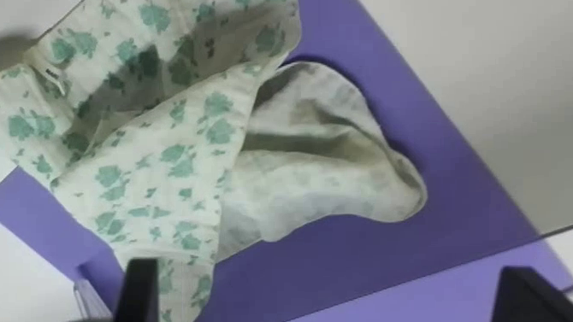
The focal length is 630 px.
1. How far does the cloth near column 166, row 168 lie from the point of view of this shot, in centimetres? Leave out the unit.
33.1
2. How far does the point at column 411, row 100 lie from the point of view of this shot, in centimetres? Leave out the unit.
39.0
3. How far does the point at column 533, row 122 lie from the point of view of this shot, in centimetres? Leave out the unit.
40.7
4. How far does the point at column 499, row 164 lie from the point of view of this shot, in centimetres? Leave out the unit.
41.5
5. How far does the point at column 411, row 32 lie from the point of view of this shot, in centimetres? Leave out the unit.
37.5
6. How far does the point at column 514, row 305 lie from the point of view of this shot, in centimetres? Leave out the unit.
15.6
